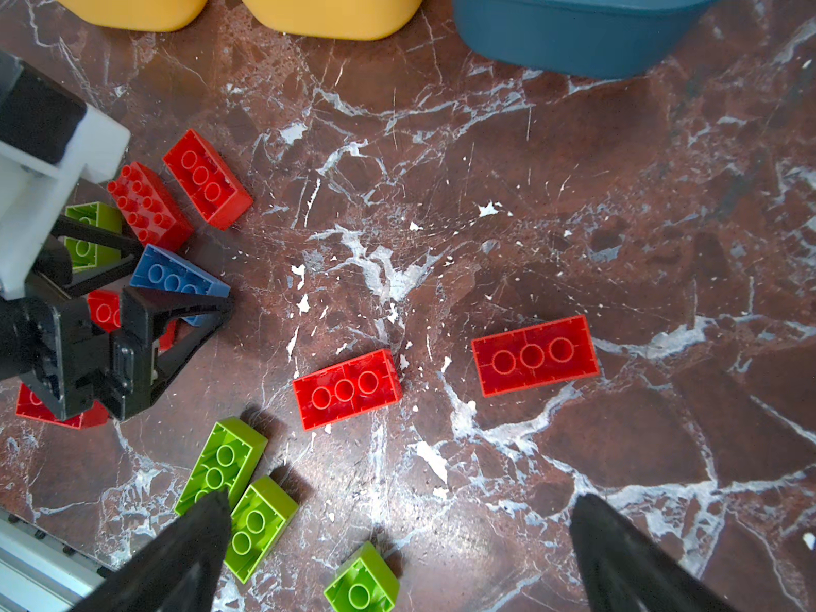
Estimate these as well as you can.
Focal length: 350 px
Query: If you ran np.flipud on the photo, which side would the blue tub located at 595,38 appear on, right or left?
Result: right
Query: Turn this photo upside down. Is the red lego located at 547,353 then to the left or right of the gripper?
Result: left
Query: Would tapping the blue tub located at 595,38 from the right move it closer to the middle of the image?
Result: yes
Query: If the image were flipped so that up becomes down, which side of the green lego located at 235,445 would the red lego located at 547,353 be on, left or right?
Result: right
